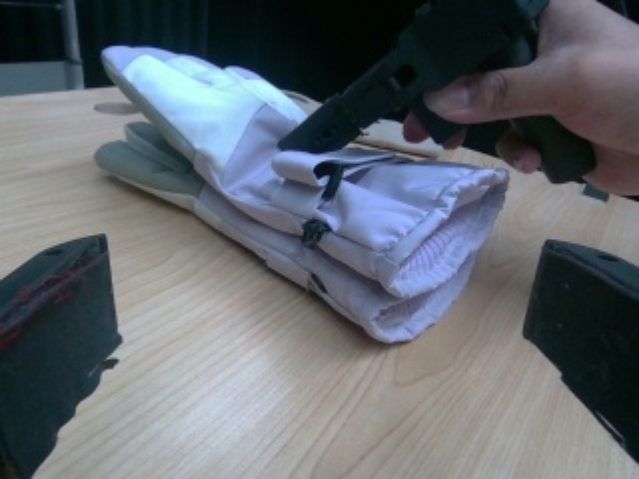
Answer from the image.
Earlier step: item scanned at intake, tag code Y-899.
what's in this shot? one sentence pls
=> A pair of pale lilac and white padded gloves lies stacked on a light wood-grain table while a hand holds a black tool against them.
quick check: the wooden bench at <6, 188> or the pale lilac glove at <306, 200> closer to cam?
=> the pale lilac glove
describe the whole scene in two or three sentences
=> Two padded gloves in pale lilac, white and grey are stacked on a light wood-grain tabletop, with their open cuffs toward the camera. A hand at the upper right holds a black device whose tip touches the top glove, and dark gripper jaws show at the left and right edges. The background is mostly dark, with a grey metal post at the upper left.
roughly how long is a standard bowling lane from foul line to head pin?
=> about 18.3 m (60 ft)
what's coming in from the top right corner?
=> a hand holding a black tool
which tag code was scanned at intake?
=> Y-899
